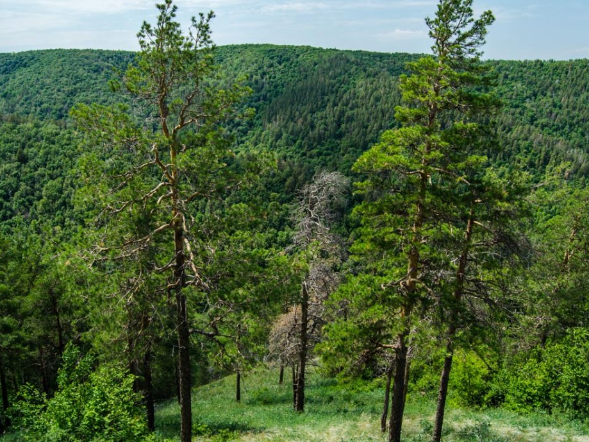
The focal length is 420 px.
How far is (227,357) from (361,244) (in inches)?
179

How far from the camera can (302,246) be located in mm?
18657

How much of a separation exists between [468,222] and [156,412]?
77.3 feet

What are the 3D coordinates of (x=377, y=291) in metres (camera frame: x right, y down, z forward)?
(2.05, 1.76, 10.56)

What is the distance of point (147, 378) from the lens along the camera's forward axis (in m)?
17.3

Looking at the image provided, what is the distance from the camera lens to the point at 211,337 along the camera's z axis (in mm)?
10938

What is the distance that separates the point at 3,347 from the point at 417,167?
19074 mm

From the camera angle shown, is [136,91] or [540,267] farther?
[540,267]

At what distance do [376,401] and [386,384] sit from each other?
26.1 ft

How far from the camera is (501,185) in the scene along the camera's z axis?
10.6 m

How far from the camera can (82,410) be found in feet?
37.9

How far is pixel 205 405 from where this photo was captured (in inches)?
1164

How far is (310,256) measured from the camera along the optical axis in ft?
39.2

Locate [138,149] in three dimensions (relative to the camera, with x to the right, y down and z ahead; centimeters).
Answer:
(-371, -169, 989)

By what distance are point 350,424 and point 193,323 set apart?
1122cm

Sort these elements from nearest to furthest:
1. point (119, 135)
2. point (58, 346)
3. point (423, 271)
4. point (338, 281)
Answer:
point (119, 135) < point (423, 271) < point (338, 281) < point (58, 346)

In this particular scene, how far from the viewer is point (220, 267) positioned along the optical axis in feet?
33.8

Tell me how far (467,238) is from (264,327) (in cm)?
607

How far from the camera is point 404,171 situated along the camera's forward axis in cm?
1046

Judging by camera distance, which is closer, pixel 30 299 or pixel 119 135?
pixel 119 135

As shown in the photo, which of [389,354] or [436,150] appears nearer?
[436,150]

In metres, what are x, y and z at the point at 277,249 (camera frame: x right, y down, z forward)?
(-0.46, 0.78, 11.31)

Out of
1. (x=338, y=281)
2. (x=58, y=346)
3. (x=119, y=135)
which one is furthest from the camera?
(x=58, y=346)
